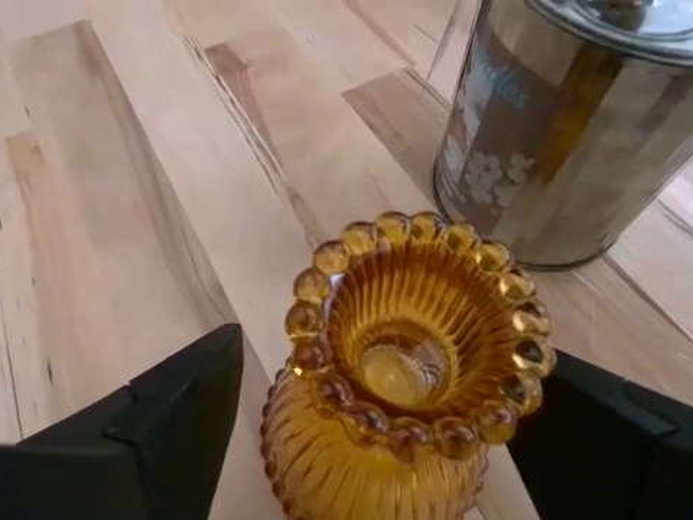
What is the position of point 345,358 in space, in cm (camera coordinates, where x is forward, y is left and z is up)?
(7.0, 0.0, -1.5)

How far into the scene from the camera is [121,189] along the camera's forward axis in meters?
0.19

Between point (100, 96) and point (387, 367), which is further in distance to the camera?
point (100, 96)

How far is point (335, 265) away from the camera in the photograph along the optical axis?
0.07 meters

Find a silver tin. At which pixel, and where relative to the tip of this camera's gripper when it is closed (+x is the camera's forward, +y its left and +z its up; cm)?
(591,117), offset (0.7, -5.4, 5.4)

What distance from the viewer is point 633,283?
0.17m

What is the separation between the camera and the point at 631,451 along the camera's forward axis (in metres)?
0.06

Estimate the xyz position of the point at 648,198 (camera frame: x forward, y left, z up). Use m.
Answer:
(0.146, -0.092, 0.019)

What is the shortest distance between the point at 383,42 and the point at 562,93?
14.9 centimetres

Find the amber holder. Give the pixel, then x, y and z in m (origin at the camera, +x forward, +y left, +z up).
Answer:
(410, 360), at (0.081, -0.011, -0.017)

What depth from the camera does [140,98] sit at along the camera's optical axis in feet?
0.72

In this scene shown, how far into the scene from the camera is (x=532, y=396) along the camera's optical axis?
0.06 meters

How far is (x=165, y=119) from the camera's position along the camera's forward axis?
8.36 inches

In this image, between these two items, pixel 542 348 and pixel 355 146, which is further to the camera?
pixel 355 146

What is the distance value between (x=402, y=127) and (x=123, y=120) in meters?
0.13

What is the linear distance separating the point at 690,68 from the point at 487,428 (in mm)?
91

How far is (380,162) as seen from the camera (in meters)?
0.20

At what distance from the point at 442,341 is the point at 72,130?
0.20 meters
